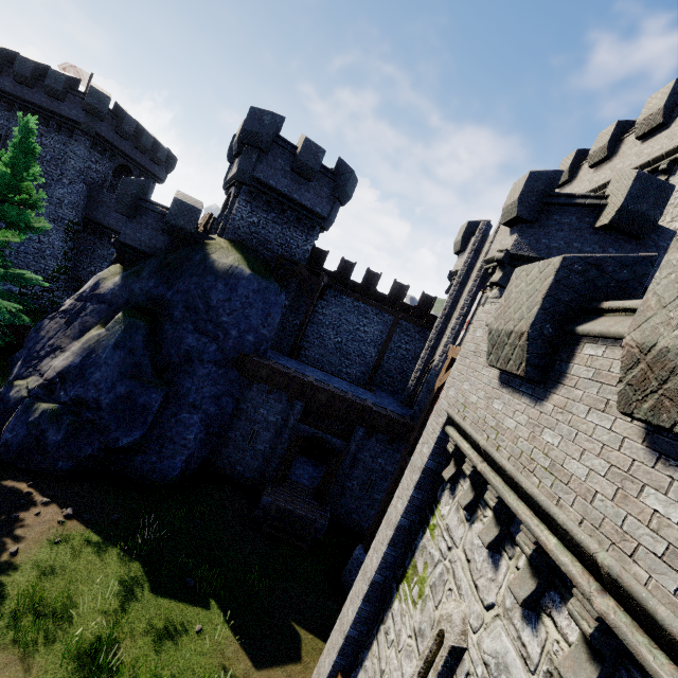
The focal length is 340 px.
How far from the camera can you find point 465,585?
17.9 feet

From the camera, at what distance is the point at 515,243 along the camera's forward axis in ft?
45.2

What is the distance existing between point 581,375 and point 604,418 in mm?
725

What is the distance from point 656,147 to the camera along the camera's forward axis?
14.1 m

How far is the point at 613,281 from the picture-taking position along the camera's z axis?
4.73 meters

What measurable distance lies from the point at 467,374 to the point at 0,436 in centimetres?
1651

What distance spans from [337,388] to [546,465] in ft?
41.8

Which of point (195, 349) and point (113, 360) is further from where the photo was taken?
point (195, 349)

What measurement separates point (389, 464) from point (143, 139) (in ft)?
112

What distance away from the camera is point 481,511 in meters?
5.86

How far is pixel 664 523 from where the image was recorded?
2693 mm

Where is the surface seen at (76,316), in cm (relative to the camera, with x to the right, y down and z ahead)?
(-1163, -101, 1504)

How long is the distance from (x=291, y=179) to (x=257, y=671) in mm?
20184

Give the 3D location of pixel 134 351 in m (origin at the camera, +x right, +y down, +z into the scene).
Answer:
(-8.41, 0.50, 13.91)

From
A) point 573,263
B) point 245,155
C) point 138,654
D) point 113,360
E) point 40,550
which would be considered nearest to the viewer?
point 573,263

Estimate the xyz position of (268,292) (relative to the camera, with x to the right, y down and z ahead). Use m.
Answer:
(-3.53, -2.31, 17.00)

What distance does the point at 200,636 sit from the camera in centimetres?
900

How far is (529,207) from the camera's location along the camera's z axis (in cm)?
1334

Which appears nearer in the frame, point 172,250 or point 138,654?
point 138,654

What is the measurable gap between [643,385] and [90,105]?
3521 cm

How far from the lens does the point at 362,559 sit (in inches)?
491

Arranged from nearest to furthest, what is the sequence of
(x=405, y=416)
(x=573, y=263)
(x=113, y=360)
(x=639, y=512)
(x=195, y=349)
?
(x=639, y=512) → (x=573, y=263) → (x=113, y=360) → (x=195, y=349) → (x=405, y=416)

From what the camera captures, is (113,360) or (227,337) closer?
(113,360)
